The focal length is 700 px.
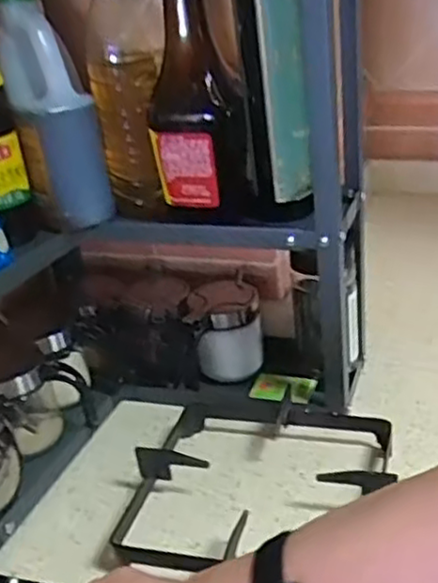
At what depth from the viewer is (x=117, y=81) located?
70.1 cm

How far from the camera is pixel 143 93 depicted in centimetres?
72.1

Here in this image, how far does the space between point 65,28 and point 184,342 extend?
1.173ft

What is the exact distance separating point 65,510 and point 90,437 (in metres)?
0.087

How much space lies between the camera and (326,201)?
66.1 centimetres

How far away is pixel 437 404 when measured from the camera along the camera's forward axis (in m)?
0.700

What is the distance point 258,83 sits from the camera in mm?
658

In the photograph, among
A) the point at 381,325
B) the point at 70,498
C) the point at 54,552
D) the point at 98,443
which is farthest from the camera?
the point at 381,325

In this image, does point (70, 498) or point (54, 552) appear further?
point (70, 498)

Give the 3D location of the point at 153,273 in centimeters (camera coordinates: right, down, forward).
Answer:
(-7.6, -1.9, 85.0)

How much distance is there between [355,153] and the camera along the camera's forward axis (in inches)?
28.14

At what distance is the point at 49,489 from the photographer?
0.652 meters

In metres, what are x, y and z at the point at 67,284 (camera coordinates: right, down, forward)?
(-0.175, -0.005, 0.839)

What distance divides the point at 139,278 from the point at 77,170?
0.171 metres

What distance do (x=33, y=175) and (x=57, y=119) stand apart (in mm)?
62

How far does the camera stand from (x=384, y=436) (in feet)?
2.109

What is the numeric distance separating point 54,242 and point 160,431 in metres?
0.223

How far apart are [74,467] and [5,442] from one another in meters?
0.092

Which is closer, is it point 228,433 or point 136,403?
point 228,433

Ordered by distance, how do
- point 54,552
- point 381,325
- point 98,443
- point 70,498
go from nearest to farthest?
1. point 54,552
2. point 70,498
3. point 98,443
4. point 381,325

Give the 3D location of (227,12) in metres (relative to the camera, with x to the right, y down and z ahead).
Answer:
(0.011, -0.255, 0.667)

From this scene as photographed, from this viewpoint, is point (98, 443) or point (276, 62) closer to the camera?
point (276, 62)

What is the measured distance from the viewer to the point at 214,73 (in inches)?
25.47
